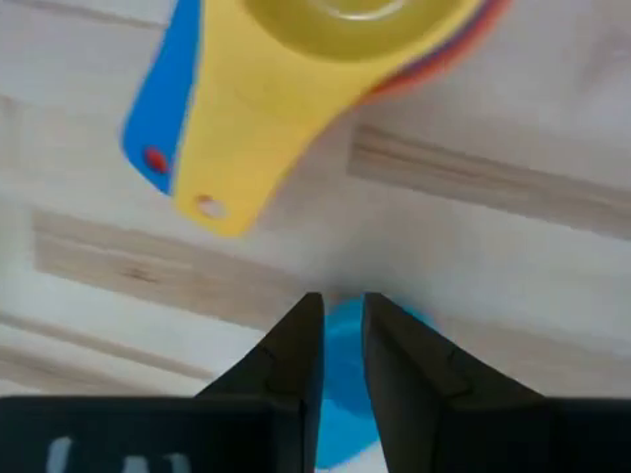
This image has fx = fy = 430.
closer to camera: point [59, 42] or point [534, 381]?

point [59, 42]

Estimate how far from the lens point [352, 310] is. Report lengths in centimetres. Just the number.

18.3

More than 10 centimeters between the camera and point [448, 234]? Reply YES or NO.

YES

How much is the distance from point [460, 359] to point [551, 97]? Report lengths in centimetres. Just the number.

13.3

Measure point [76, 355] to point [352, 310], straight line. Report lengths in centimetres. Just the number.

17.4

